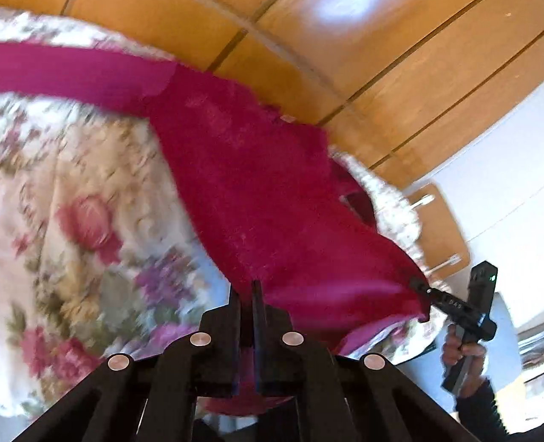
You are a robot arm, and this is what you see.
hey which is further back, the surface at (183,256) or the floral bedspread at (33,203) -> The surface at (183,256)
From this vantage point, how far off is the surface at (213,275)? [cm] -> 24.0 cm
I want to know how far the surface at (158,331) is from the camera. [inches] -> 6.8 in
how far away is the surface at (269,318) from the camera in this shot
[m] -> 0.092 m
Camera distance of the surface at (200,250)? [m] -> 0.245 m
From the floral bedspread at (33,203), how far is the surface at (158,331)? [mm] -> 144 mm
